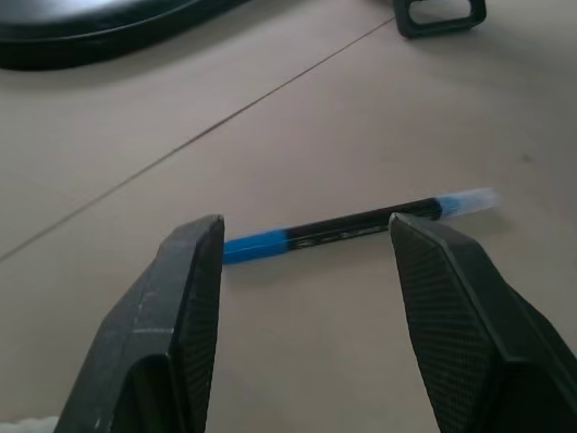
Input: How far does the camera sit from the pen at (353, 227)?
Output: The pen at (353, 227) sits about 20.3 cm away.
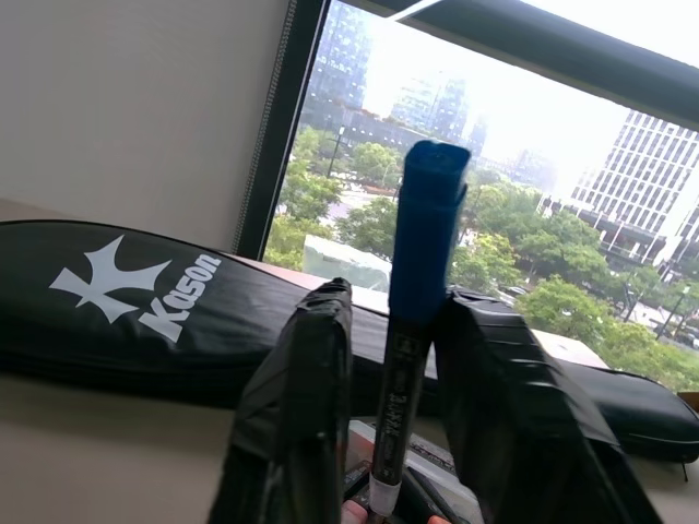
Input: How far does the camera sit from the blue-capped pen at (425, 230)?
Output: The blue-capped pen at (425, 230) sits about 7.9 cm away.
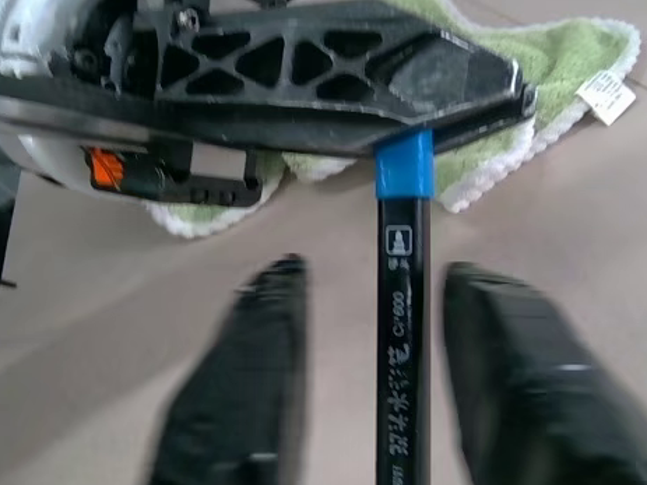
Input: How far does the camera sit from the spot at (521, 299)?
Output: The spot at (521, 299) sits about 8.0 cm away.
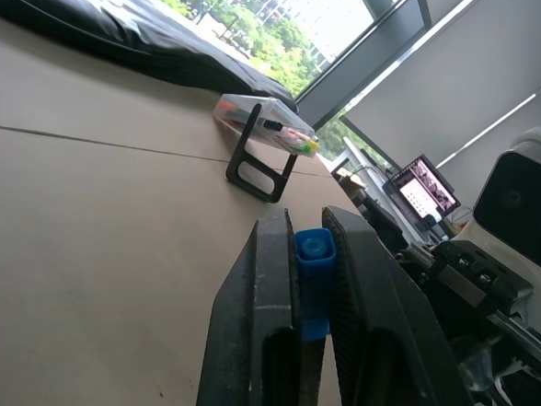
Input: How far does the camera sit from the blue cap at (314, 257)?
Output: The blue cap at (314, 257) sits about 8.1 cm away.
